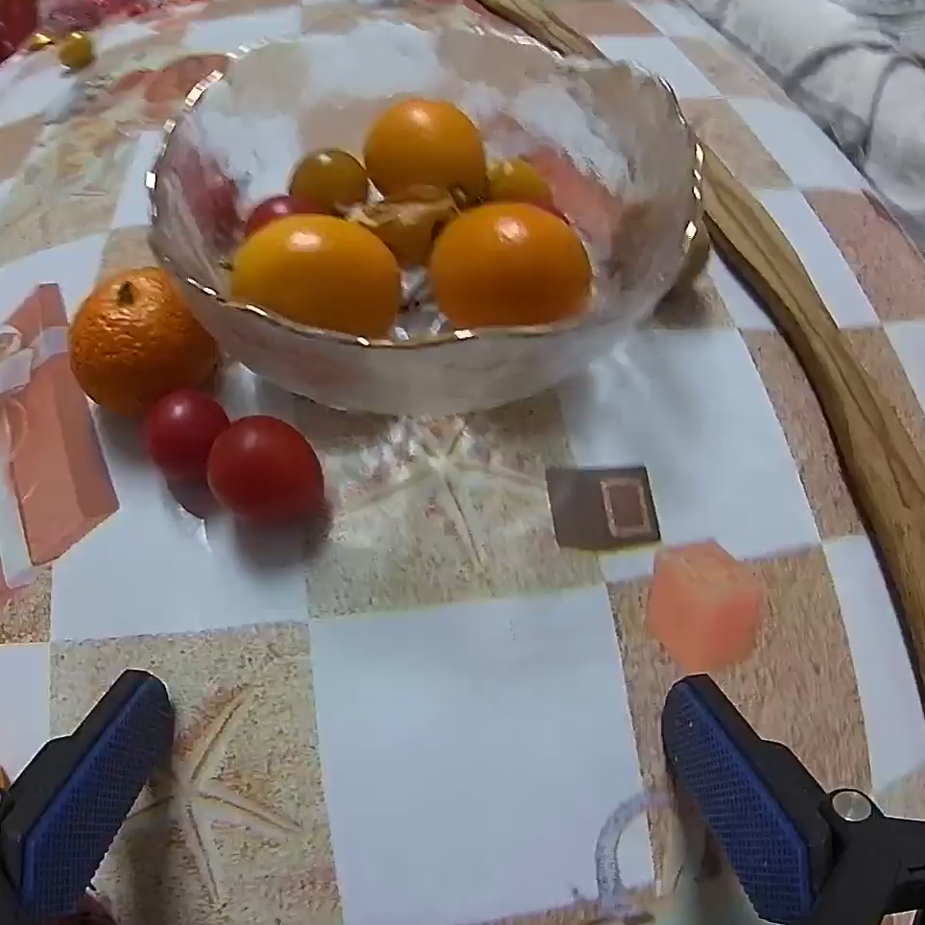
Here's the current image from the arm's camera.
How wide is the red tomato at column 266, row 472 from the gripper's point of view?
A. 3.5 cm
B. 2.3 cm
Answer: B
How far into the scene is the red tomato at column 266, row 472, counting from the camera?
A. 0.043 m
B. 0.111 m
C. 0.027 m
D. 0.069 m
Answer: B
